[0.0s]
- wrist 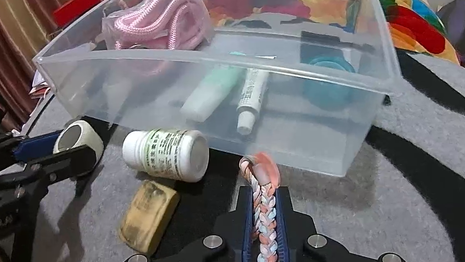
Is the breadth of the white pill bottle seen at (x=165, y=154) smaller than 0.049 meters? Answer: Yes
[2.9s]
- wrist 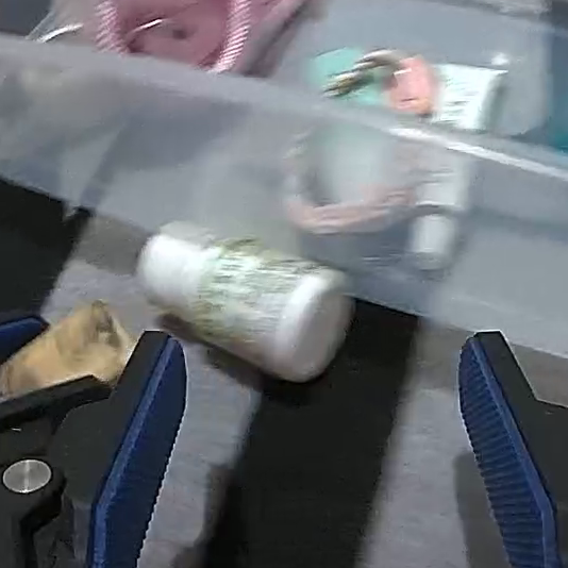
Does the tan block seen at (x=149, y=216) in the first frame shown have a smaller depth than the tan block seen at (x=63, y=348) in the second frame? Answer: Yes
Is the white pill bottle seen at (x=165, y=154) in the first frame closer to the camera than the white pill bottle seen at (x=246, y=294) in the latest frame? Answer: Yes
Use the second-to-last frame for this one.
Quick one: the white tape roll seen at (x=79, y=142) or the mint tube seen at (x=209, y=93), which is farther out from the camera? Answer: The white tape roll
